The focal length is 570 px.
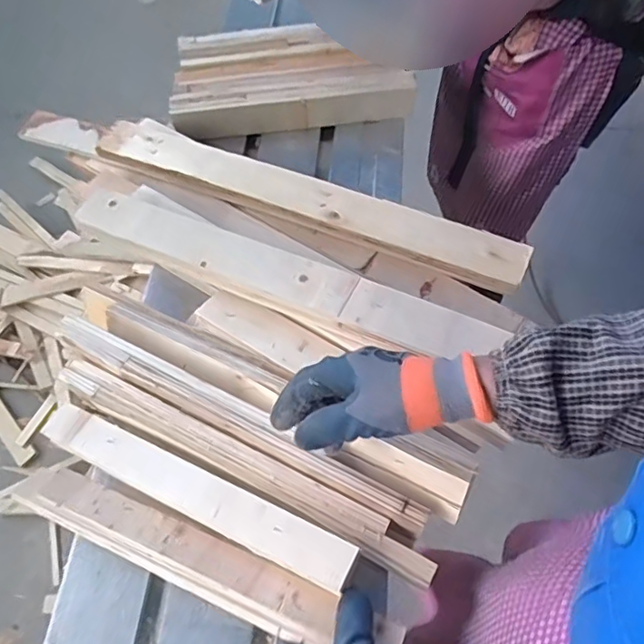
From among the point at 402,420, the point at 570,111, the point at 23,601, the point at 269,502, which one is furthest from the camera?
the point at 23,601

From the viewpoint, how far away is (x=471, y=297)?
65.1 cm

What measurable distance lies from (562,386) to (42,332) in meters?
1.353

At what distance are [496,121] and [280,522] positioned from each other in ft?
2.286

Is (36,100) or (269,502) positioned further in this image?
(36,100)

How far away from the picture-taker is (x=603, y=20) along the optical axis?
0.740m

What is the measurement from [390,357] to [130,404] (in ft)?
0.924

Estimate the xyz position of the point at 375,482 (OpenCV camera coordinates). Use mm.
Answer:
(47, 142, 503)

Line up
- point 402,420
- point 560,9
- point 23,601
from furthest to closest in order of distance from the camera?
point 23,601 > point 560,9 > point 402,420

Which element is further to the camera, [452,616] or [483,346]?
[452,616]

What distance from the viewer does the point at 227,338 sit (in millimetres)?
609

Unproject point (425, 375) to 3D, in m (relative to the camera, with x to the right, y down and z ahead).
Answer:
(0.075, 0.038, 0.410)

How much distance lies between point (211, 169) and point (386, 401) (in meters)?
0.435

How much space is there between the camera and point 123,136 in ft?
2.452

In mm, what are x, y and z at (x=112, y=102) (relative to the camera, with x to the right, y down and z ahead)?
(-752, -788, 2039)

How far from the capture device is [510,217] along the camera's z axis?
1.006 m

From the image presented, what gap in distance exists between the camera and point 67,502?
1.756 feet

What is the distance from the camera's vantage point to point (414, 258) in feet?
2.163

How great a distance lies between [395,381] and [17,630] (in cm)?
125.0

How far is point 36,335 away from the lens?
1.424 meters

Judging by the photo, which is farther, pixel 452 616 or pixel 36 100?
pixel 36 100

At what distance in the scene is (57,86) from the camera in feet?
7.152

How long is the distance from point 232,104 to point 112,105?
146.9 cm
